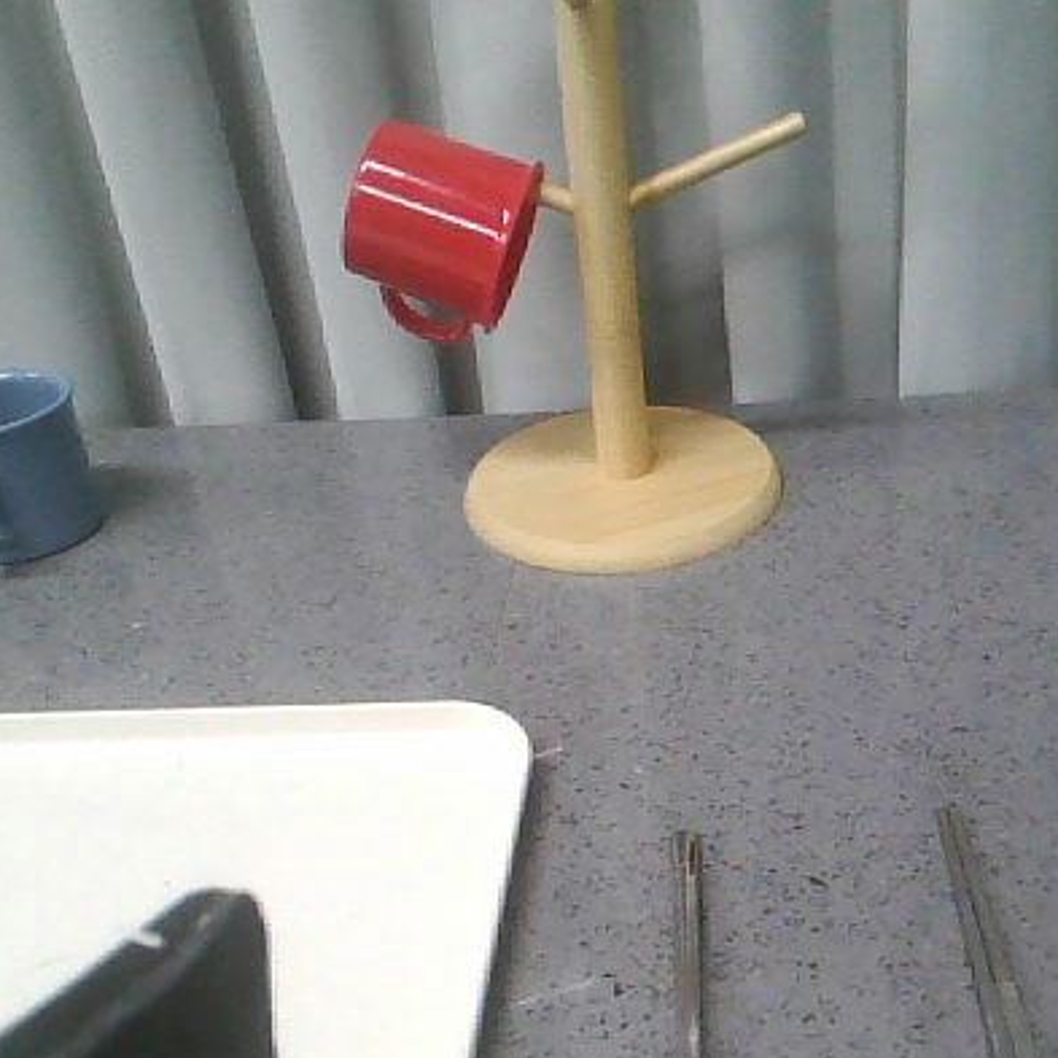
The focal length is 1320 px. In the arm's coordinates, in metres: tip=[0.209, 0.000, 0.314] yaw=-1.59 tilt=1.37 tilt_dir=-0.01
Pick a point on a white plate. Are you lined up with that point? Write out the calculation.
White plate: at (9, 843)
Going straight down, the gripper lands: below the picture
Error right in the picture ≈ -0.244 m
Error up in the picture ≈ 0.253 m
Picture right, in the arm's axes = (cos(yaw), sin(yaw)) = (cos(-1.59), sin(-1.59)) = (-0.019, -1.000)
Picture up, in the arm's axes = (-sin(yaw), cos(yaw)) = (1.000, -0.019)
Move = error right × picture right + error up × picture up = -0.244 × (-0.019, -1.000) + 0.253 × (1.000, -0.019) = (0.258, 0.239) m
New position = tip + move = (0.209, 0.000) + (0.258, 0.239) = (0.467, 0.239) m
Distance to move = √(0.258² + 0.239²) = 0.352 m
Lined up (within 0.02 m)? 0.352 ≥ 0.02, so no
